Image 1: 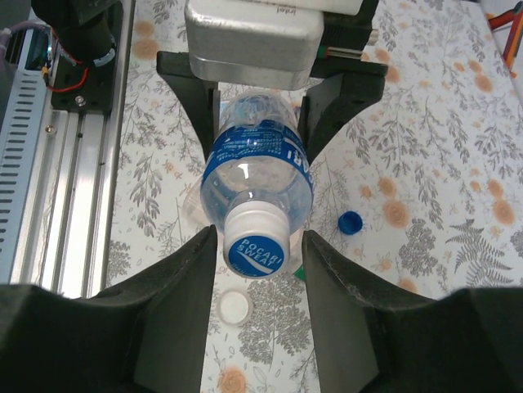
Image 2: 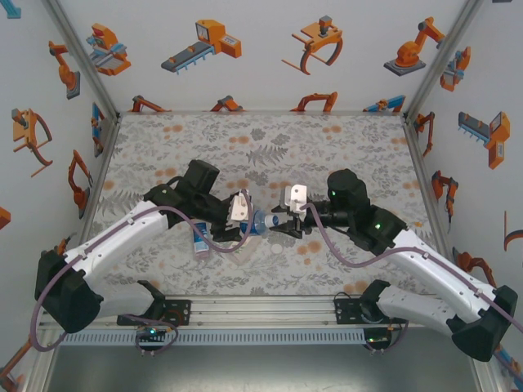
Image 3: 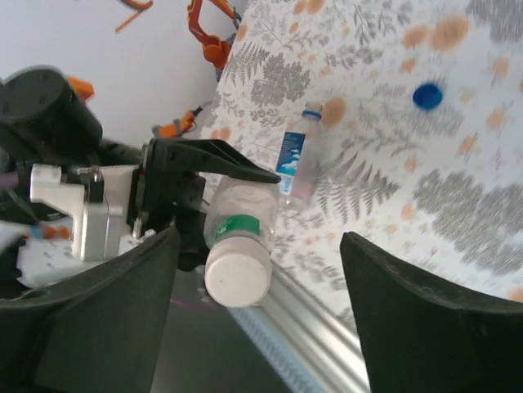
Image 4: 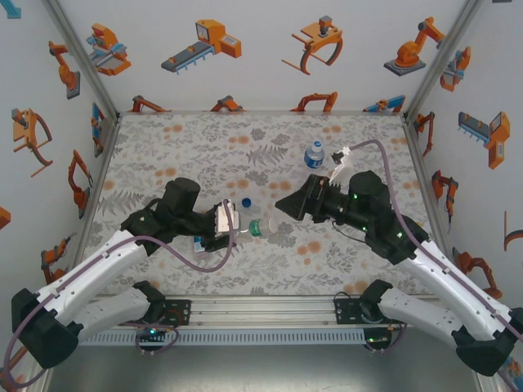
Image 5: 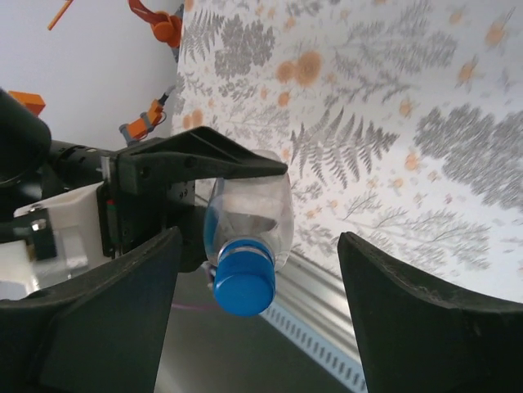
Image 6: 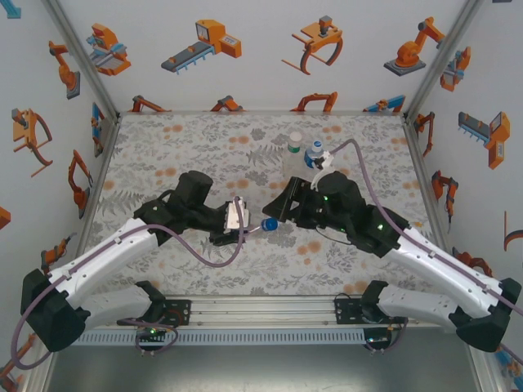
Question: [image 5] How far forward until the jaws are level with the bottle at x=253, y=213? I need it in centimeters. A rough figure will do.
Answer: 3 cm

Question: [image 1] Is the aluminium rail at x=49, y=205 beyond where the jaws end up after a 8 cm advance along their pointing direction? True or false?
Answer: True

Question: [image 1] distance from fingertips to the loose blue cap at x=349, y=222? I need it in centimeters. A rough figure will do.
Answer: 31 cm

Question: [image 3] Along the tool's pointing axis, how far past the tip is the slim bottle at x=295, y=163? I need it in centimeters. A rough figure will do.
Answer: 25 cm

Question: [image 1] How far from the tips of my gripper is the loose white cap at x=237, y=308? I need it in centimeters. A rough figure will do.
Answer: 25 cm

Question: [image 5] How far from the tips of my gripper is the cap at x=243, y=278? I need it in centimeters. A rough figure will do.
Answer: 2 cm

